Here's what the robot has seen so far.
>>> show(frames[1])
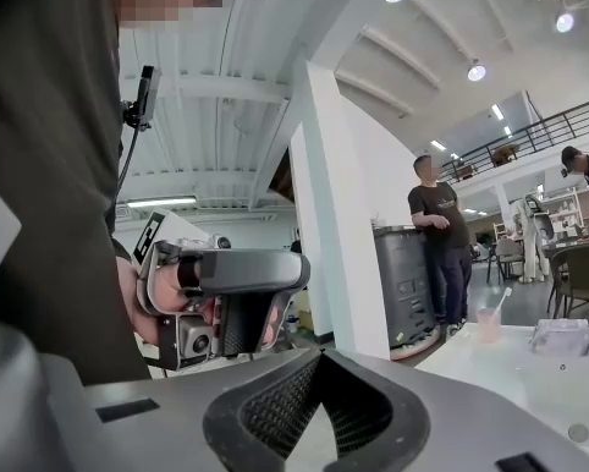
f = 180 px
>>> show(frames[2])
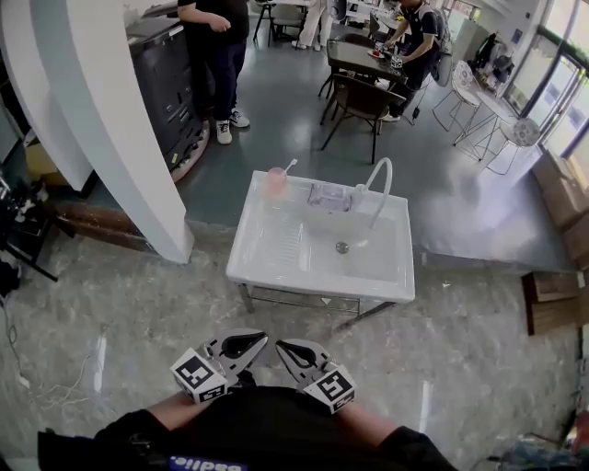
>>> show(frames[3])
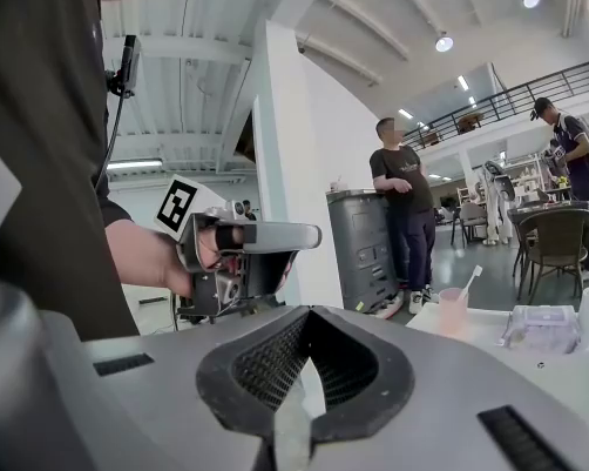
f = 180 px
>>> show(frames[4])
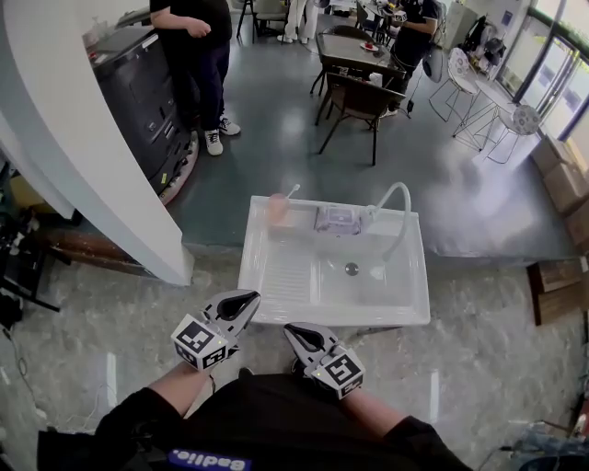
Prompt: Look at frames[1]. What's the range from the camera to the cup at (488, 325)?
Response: The depth is 0.328 metres.

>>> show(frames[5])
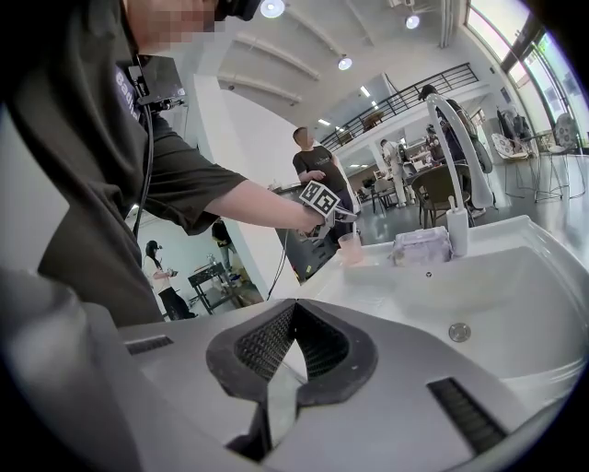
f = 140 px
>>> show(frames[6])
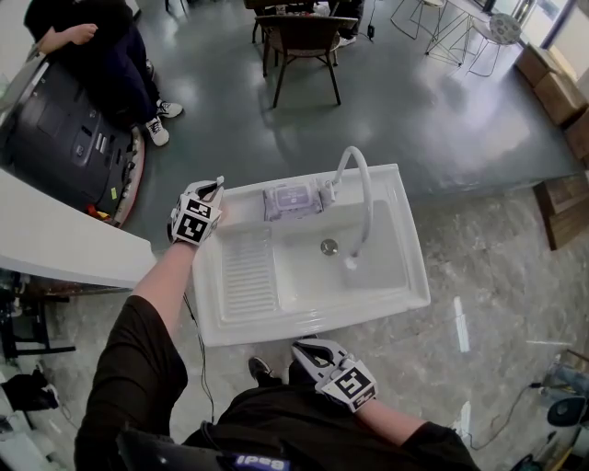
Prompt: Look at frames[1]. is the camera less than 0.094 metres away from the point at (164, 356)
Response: No

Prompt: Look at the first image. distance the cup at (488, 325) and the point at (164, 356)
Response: 0.732 metres or so.

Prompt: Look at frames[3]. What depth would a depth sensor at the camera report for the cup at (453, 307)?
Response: The camera is 0.326 metres from the cup at (453, 307).

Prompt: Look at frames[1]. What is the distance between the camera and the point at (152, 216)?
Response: The point at (152, 216) sits about 0.183 metres away.

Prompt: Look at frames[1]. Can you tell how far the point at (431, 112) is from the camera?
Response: I'd say 4.660 metres.

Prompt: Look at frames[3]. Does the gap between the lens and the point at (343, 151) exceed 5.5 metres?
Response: No

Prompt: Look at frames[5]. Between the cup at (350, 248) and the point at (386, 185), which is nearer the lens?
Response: The cup at (350, 248).

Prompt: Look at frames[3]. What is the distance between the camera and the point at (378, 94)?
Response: It's about 4.795 metres away.

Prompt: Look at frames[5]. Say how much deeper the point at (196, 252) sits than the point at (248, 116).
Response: Around 1.233 metres, I think.

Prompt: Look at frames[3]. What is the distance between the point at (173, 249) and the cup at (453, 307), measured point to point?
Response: It comes to 0.567 metres.

